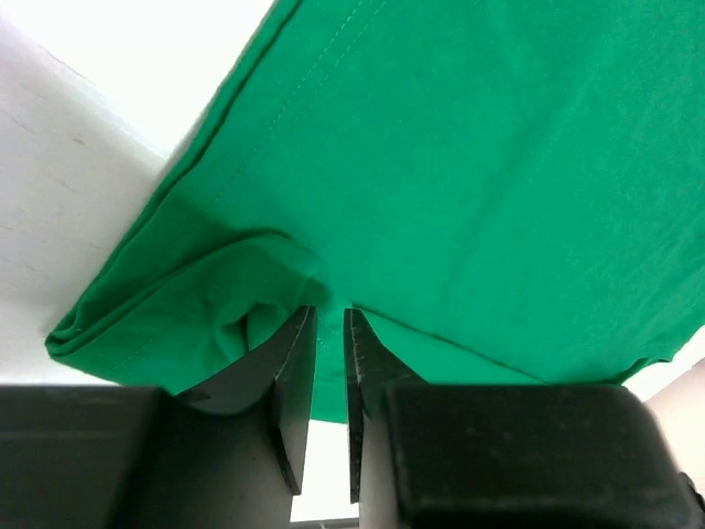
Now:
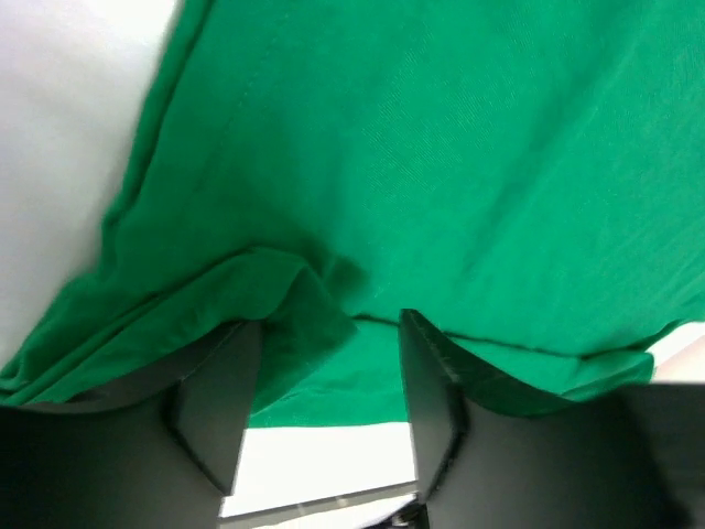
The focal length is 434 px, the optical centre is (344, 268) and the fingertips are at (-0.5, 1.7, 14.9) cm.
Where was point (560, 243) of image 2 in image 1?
[533, 261]
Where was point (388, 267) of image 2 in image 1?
[386, 263]
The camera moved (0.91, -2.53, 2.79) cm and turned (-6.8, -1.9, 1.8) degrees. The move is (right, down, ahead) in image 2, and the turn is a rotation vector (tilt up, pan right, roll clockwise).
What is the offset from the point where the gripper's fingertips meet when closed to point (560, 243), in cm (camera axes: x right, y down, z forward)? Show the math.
Match in image 1: (533, 261)
Lens distortion: small
Corrected for the turn = (533, 261) rotated by (6.8, 1.9, -1.8) degrees = (551, 202)
Parallax in y = 202 - 243 = -41 px
Pixels from centre = 202 - 268 = -66 px
Depth = (focal length * move down - pixels from centre * move ahead) / parallax = (434 * (-2.53) - (-66) * 2.79) / (-41) = (-1098.02 - (-184.14)) / (-41) = -913.88 / (-41) = 22.3 cm
Right of the camera = (x - centre x) * depth / focal length = (560 - 344) * 22.3 / 434 = 11.1 cm
Down from the camera = (y - centre y) * depth / focal length = (243 - 268) * 22.3 / 434 = -1.3 cm
From the fingertips = (right, down, depth) - fingertips = (11.1, -1.3, 22.3) - (-0.5, 1.7, 14.9) = (11.6, -3.0, 7.4) cm
Would the fingertips close on that exact spot? no
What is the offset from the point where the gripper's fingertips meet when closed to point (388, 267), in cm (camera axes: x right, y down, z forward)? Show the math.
Match in image 1: (386, 263)
Lens distortion: small
Corrected for the turn = (386, 263) rotated by (6.8, 1.9, -1.8) degrees = (400, 209)
Parallax in y = 209 - 267 = -58 px
Pixels from centre = 209 - 268 = -59 px
Depth = (focal length * move down - pixels from centre * move ahead) / parallax = (434 * (-2.53) - (-59) * 2.79) / (-58) = (-1098.02 - (-164.61)) / (-58) = -933.41 / (-58) = 16.1 cm
Right of the camera = (x - centre x) * depth / focal length = (388 - 344) * 16.1 / 434 = 1.6 cm
Down from the camera = (y - centre y) * depth / focal length = (267 - 268) * 16.1 / 434 = 0.0 cm
From the fingertips = (right, down, depth) - fingertips = (1.6, 0.0, 16.1) - (-0.5, 1.7, 14.9) = (2.1, -1.7, 1.2) cm
Would the fingertips close on that exact spot? no
